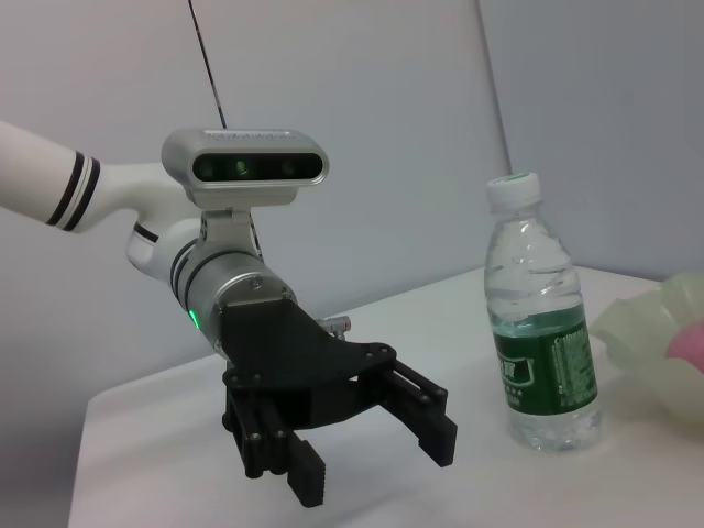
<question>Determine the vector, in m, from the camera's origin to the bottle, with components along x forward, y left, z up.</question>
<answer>(0.412, -0.106, -0.009)</answer>
